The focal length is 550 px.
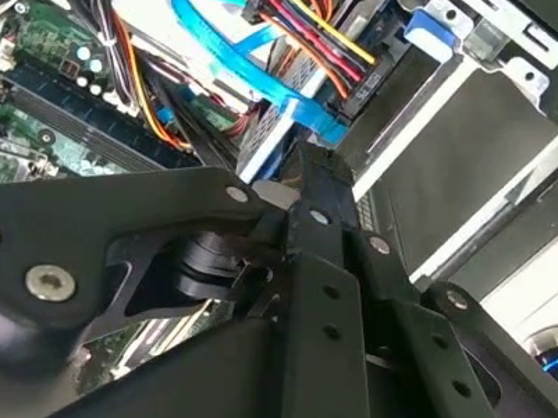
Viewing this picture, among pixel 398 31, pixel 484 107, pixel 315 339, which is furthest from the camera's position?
pixel 484 107

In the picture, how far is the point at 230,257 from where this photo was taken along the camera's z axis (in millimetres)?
114

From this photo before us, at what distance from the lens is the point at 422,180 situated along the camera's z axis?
1.030 feet

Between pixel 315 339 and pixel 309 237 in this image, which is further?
pixel 309 237

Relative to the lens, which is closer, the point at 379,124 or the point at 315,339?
the point at 315,339

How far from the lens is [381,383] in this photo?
0.290ft

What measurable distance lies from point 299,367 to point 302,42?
0.473 ft

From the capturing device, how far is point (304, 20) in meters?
0.188

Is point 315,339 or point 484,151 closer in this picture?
point 315,339

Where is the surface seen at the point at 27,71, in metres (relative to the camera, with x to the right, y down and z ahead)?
(-0.151, -0.082, 0.329)

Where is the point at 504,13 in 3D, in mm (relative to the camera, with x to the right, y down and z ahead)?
(69, -60, 167)

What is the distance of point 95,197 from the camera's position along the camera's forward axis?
0.295 ft

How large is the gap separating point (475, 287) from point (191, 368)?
0.561ft

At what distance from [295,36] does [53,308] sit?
0.148m

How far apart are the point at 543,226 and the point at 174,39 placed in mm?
245

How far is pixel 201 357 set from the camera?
0.076m

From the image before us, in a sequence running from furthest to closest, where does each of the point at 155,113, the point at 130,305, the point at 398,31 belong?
the point at 155,113 > the point at 398,31 > the point at 130,305

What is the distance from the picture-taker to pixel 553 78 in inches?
7.28

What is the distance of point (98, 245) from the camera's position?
81 mm

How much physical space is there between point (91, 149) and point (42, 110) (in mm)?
44

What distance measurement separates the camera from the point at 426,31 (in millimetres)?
177

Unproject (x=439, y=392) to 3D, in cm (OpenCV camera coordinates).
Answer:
(2.3, 2.7, 8.0)

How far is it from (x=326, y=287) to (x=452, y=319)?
3.4 cm
